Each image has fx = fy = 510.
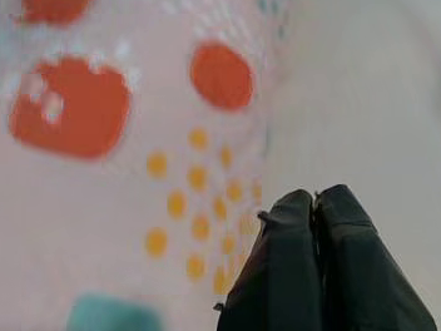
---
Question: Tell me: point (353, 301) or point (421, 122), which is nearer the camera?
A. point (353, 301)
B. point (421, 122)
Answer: A

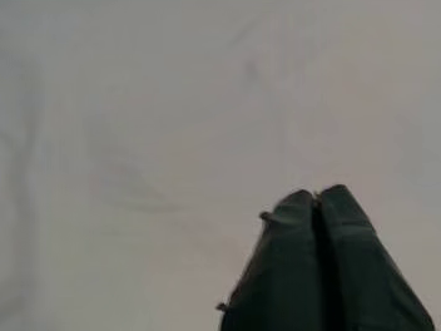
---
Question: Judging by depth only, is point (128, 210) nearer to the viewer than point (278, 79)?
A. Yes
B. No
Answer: A

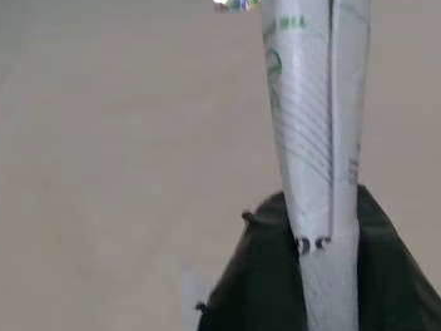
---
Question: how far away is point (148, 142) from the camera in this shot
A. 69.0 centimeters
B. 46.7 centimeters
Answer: B

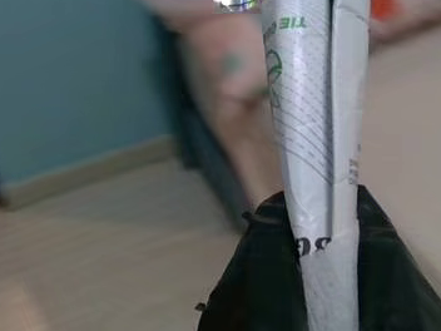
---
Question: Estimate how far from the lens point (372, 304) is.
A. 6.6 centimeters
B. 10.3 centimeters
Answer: A

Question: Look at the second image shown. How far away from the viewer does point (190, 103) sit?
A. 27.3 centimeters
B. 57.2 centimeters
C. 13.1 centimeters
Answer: B

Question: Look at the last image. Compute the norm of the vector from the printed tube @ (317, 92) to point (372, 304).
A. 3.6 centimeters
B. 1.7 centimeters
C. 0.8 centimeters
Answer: A

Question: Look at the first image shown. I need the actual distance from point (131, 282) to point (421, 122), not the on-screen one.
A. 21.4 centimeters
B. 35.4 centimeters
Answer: B

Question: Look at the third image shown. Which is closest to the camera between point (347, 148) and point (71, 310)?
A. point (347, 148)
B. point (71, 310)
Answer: A

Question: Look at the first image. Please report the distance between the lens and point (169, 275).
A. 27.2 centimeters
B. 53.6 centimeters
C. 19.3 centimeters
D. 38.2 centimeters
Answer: A

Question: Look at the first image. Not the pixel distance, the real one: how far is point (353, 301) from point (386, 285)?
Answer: 0.6 centimeters

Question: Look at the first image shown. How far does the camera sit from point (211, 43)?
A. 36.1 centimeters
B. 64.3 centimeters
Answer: A

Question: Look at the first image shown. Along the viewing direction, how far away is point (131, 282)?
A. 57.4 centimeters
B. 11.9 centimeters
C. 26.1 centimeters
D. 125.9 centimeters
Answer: C

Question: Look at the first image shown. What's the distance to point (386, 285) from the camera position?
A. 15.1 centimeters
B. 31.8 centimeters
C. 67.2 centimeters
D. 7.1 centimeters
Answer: D

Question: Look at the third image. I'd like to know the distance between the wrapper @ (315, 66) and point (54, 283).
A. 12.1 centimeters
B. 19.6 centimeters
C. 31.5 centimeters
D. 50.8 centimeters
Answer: C

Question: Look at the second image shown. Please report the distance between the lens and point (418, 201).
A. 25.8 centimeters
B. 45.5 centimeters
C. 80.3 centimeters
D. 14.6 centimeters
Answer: B

